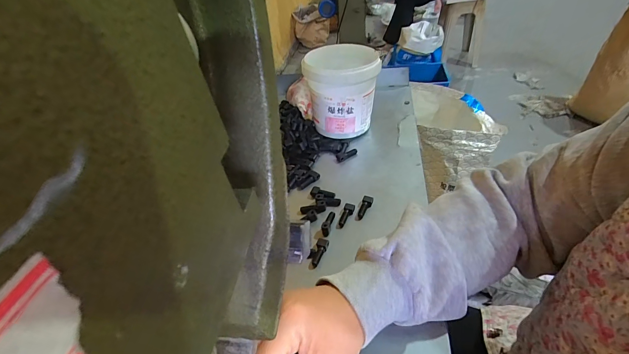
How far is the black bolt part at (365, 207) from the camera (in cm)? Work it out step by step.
Edge pixels: (369, 196), (359, 220)
Real size ≈ 3.6 cm
Size in the image = √((369 - 359)² + (220 - 196)²) = 26 px
Focal length ≈ 310 px
Depth = focal length · real size / size in the image = 310 · 3.6 / 26 = 42.9 cm
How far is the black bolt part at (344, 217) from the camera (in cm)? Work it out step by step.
Edge pixels: (351, 203), (339, 229)
Real size ≈ 3.7 cm
Size in the image = √((351 - 339)² + (229 - 203)²) = 29 px
Depth = focal length · real size / size in the image = 310 · 3.7 / 29 = 39.6 cm
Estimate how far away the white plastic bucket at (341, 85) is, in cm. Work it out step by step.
Edge pixels: (341, 44), (341, 139)
Real size ≈ 16.6 cm
Size in the image = 139 - 44 = 95 px
Depth = focal length · real size / size in the image = 310 · 16.6 / 95 = 54.2 cm
